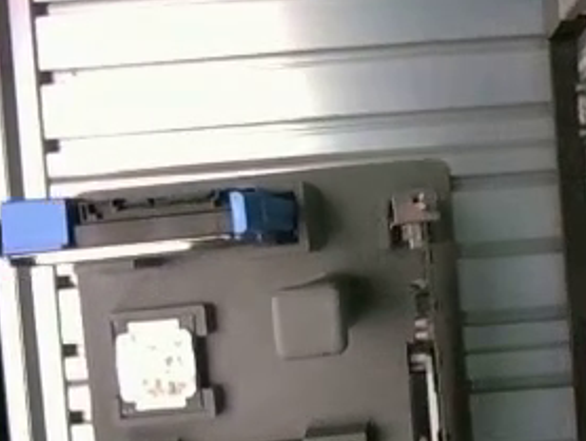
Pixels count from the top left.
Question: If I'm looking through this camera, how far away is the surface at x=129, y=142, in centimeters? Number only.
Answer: 51.4

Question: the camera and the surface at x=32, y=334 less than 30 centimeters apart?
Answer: no

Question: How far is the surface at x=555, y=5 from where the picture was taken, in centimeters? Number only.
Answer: 43.6

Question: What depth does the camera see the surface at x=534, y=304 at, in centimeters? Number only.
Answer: 47.2

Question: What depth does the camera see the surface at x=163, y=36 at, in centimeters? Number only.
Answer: 50.8

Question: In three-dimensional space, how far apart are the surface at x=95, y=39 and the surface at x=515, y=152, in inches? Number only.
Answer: 10.0

